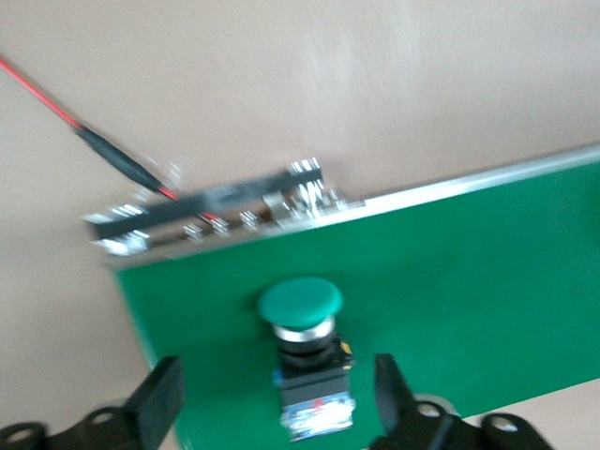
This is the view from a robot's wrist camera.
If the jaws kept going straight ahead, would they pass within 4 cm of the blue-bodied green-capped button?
yes

